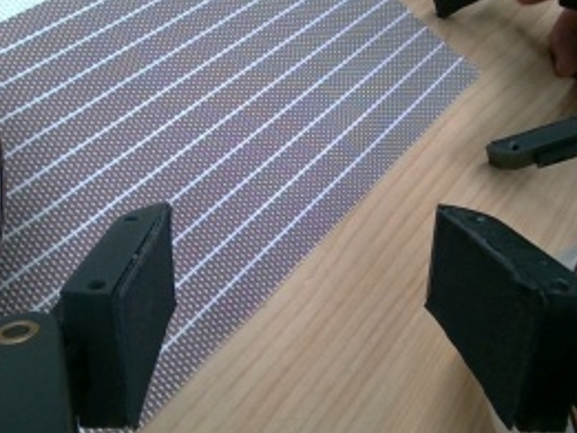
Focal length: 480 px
Between the point at (x=352, y=5) and the point at (x=242, y=98), the one lying at greater depth is the point at (x=352, y=5).
Along the camera's viewing axis, the point at (x=164, y=27) is 20.7 cm out.
Looking through the camera, the point at (x=87, y=76) is about 18.7 cm away.
The point at (x=286, y=241) appears at a camera distance of 18.9 cm.
The distance from the camera to the point at (x=113, y=204) is 17.2 cm.
The segment joining the point at (x=16, y=286) and the point at (x=164, y=27) has a length of 12.4 cm.
